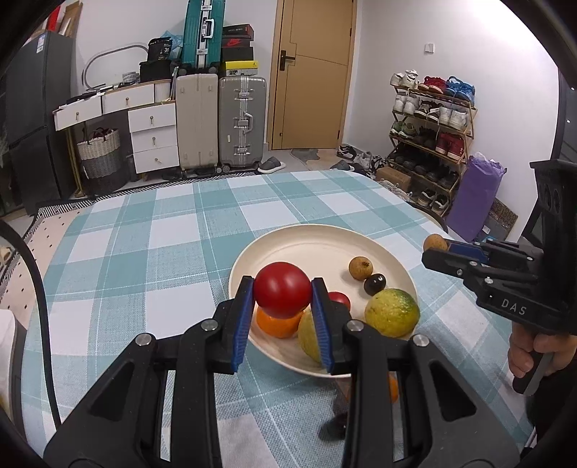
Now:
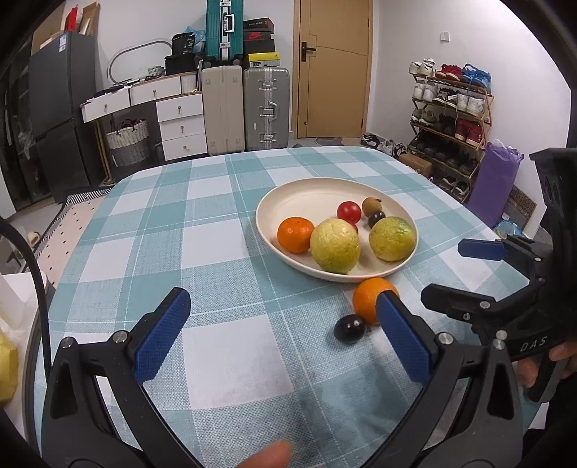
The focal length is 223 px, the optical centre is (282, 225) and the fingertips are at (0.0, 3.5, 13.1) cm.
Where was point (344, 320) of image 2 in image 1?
[341, 419]
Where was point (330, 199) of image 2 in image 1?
[315, 250]
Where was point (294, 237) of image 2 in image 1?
[277, 324]
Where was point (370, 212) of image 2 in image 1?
[366, 277]
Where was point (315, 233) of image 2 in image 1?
[303, 324]
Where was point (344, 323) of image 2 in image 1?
[341, 423]
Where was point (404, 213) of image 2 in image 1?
[401, 270]
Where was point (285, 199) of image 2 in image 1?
[264, 254]
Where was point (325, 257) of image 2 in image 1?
[318, 356]
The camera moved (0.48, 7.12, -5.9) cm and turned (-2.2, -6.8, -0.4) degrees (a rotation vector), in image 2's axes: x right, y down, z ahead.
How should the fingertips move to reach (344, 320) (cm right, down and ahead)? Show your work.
In image 1: (341, 419)
Lens distortion: too large to triangulate
Depth by eye ≈ 18.0 cm
Right of the camera ≈ 5.5 cm
Down from the camera ≈ 8.5 cm
From the fingertips = (right, down, depth) - fingertips = (5.5, 8.5, 18.0) - (0.0, 3.5, 13.1) = (5.5, 5.0, 4.9) cm
Would the fingertips close on that exact spot? no
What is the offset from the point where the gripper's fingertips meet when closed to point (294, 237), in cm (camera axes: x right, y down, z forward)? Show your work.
In image 1: (277, 324)
Lens distortion: too large to triangulate
Depth by eye ≈ 25.7 cm
Right of the camera = (x - centre x) × depth / focal length = (294 - 282) × 25.7 / 223 = 1.4 cm
Down from the camera = (y - centre y) × depth / focal length = (237 - 225) × 25.7 / 223 = 1.4 cm
From the fingertips = (right, down, depth) - fingertips = (1.4, 1.4, 25.7) - (0.0, 3.5, 13.1) = (1.4, -2.1, 12.6) cm
Would the fingertips close on that exact spot? no
